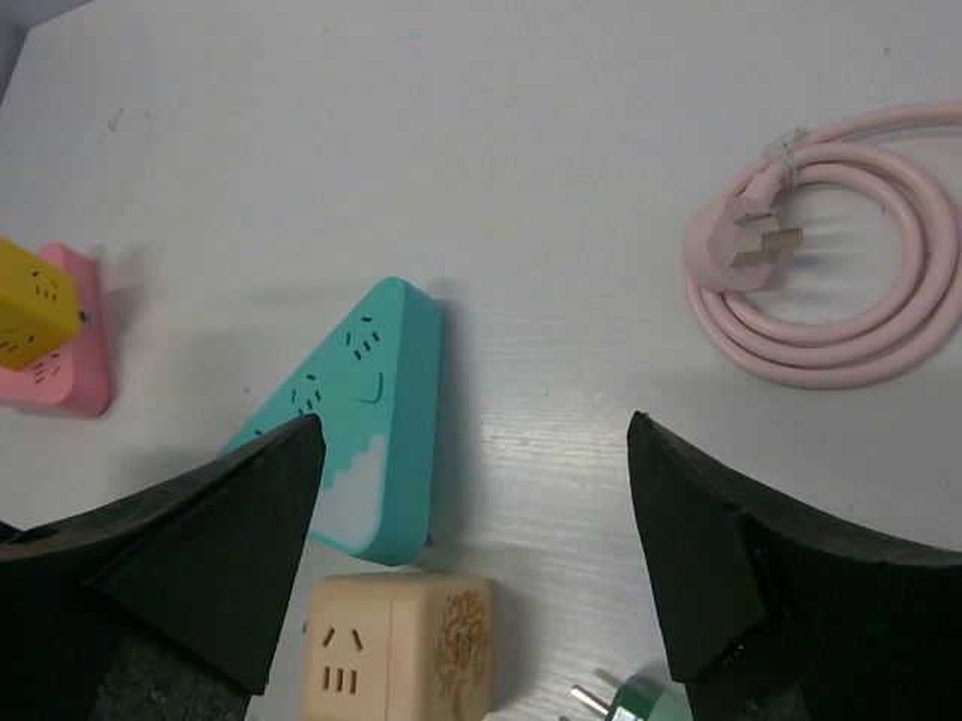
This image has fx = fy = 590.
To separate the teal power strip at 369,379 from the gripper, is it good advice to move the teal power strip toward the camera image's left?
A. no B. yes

B

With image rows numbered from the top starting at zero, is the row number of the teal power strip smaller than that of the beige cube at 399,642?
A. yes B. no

A

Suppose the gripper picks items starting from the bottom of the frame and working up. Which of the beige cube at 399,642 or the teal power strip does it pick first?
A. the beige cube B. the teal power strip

A

